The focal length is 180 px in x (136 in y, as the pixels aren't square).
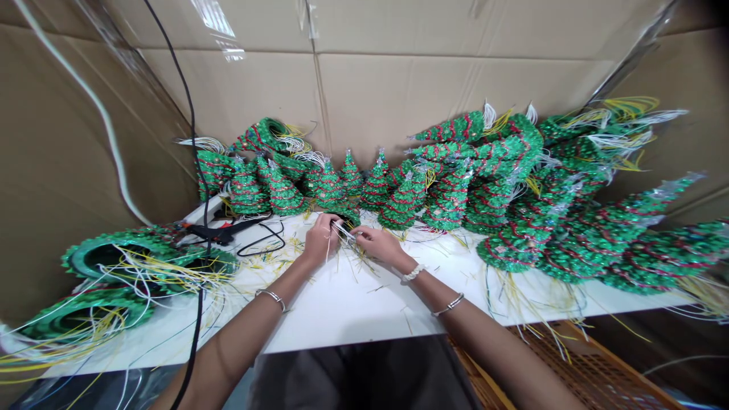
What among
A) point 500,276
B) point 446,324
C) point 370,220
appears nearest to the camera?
point 446,324

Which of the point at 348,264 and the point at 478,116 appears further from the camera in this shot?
the point at 478,116

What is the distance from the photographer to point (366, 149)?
22.70 inches

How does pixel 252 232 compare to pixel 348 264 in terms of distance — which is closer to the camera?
pixel 348 264

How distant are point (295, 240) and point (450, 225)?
0.39 meters

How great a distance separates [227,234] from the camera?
430mm

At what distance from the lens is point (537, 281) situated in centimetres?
34.5

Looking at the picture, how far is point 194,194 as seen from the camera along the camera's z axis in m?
0.49

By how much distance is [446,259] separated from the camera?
0.39 metres

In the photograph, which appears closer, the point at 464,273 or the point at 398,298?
the point at 398,298

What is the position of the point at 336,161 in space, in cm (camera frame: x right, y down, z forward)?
(-8.6, -19.7, 59.7)

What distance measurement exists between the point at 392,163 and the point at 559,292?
0.57 m

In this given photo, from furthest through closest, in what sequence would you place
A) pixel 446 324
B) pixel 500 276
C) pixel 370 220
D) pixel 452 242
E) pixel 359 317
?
pixel 370 220 > pixel 452 242 > pixel 500 276 > pixel 359 317 > pixel 446 324

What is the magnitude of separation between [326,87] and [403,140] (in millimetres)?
274

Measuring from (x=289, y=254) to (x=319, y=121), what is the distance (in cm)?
46.5

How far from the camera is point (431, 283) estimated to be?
282mm

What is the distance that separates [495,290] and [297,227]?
46.2 centimetres

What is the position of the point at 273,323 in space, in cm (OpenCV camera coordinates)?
(-13.0, 22.7, 26.0)

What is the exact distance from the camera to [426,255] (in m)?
0.40

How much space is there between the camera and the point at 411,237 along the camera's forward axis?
0.45 metres

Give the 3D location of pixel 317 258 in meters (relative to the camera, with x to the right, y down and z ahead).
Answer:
(-0.087, 0.133, 0.340)

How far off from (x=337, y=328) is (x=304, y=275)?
11.7 centimetres

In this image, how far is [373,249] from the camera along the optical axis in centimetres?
34.2
